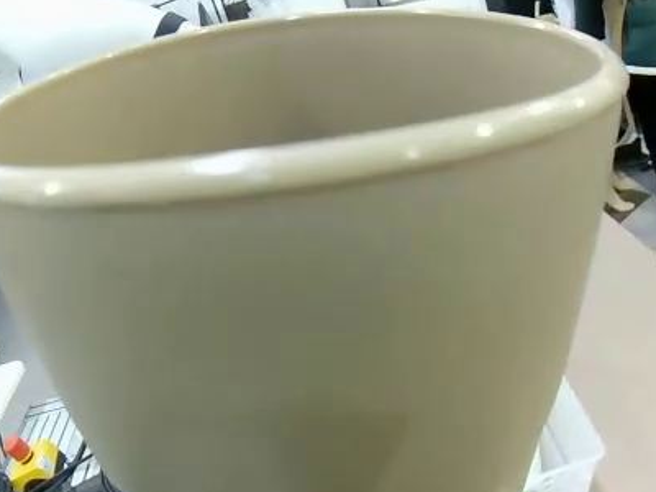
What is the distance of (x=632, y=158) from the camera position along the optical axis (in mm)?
2720

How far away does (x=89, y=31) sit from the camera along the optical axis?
0.559m

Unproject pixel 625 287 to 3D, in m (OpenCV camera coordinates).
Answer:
(0.353, 0.044, 0.648)

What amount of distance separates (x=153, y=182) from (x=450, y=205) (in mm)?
25

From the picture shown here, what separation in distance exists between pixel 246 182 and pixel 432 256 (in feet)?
0.056

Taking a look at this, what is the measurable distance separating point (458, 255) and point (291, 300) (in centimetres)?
1.5

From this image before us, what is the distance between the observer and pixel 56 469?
2.747 ft

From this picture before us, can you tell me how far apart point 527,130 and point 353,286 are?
0.068 ft

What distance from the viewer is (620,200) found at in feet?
7.857

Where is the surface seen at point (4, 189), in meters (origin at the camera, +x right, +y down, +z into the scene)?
(-0.031, -0.006, 0.051)

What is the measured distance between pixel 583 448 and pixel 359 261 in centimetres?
45.2

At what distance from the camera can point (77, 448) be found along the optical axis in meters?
0.902

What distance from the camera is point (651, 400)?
488 mm

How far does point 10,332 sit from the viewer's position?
3.276m

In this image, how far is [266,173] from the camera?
0.047 metres

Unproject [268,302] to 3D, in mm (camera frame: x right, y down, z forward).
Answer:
(-5, 5, 52)

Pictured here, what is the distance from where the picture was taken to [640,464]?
0.433 metres

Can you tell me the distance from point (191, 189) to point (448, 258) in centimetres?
2.3
